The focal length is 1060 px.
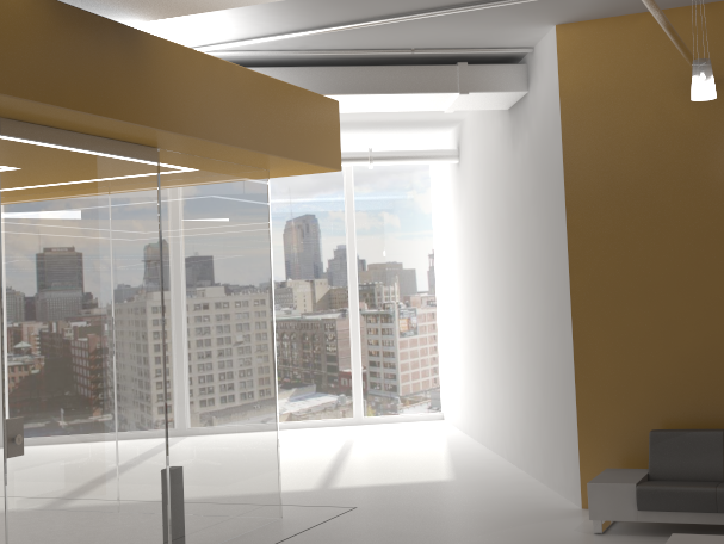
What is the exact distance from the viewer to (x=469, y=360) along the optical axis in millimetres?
15064

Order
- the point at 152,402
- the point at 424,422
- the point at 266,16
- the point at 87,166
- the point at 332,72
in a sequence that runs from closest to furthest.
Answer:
the point at 87,166 → the point at 152,402 → the point at 266,16 → the point at 332,72 → the point at 424,422

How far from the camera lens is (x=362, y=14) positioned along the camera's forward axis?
9267 mm

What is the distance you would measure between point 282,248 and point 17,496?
1074 centimetres

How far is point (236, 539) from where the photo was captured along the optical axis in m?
9.21

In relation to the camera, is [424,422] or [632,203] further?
[424,422]

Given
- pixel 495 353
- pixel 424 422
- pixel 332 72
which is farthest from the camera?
pixel 424 422

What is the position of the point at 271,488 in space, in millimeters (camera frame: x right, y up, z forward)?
(-830, -1995, 9892)

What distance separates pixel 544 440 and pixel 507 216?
272 cm

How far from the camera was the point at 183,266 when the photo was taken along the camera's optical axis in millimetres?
8809

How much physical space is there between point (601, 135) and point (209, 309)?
3.87 meters

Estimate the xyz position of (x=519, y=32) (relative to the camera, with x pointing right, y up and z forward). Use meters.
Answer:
(1.51, 2.30, 10.05)

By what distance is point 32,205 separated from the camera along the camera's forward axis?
7.29 meters

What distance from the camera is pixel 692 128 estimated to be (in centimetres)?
925

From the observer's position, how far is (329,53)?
10.5m

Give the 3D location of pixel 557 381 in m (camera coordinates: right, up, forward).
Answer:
(1.92, -1.07, 10.30)

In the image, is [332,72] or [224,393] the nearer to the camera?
[224,393]

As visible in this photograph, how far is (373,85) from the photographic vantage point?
1081 cm

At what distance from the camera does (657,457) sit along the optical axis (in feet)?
29.3

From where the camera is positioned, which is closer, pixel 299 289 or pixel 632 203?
pixel 632 203

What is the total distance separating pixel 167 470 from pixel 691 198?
5036 millimetres

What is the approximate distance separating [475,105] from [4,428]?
650 cm

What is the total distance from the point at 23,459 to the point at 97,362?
0.96 meters
